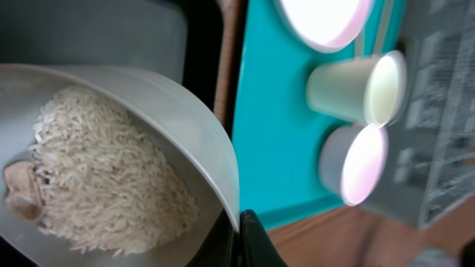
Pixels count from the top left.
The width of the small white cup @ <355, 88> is 6.7 centimetres.
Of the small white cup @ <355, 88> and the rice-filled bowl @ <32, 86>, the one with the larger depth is the small white cup.
